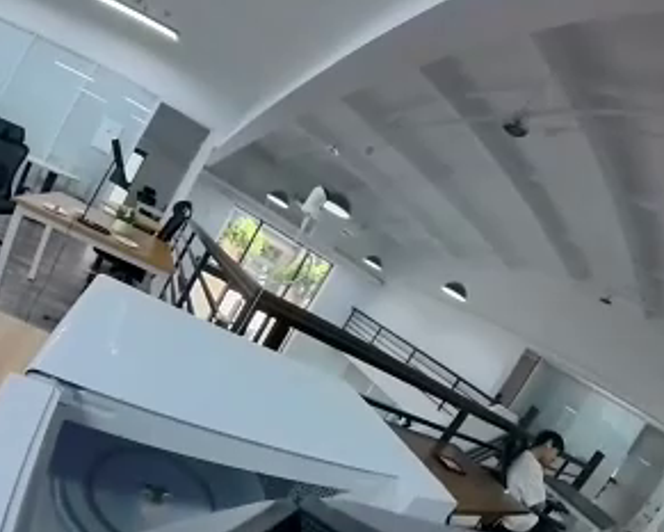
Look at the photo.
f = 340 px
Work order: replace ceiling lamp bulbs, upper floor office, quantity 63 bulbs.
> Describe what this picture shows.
A tilted view of a bright office with a white appliance in the foreground, dark railings, desks, hanging lamps and a person seated at the lower right.
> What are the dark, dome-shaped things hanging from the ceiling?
Pendant lamps
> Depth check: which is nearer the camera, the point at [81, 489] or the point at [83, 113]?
The point at [81, 489].
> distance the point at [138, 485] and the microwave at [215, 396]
22.7 cm.
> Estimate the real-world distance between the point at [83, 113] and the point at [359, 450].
522.0 cm.
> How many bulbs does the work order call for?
The work order calls for 63 bulbs.
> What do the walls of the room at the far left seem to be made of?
Glass
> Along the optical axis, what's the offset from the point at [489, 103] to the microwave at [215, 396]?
-281.1 cm.
